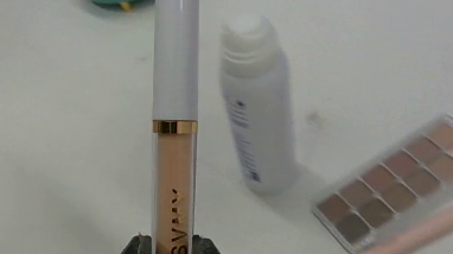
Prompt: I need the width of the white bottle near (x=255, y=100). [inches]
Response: 1.7 in

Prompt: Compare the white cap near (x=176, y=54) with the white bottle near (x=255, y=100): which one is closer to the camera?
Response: The white cap

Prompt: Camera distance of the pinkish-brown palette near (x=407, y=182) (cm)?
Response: 34.1 cm

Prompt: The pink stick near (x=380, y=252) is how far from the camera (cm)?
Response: 31.7 cm

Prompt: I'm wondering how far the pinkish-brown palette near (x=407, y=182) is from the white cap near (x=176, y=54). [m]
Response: 0.272 m

